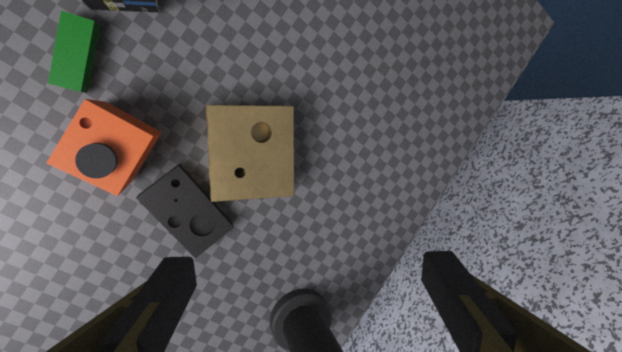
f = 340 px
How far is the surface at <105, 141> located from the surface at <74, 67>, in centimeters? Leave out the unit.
9.5
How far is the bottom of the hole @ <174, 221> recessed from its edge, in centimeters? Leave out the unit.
0.7
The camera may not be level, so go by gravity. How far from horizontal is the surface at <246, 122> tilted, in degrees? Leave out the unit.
0
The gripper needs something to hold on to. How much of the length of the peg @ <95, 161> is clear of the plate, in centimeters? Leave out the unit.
1.1
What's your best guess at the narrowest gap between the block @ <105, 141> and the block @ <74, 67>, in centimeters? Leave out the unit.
1.9
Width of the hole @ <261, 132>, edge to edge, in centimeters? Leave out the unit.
2.4
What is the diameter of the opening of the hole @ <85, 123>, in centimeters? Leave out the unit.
1.1
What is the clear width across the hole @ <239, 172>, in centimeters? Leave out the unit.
1.3
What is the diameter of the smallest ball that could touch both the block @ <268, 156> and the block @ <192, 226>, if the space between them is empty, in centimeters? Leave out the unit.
0.4
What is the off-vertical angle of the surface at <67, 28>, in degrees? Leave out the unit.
90
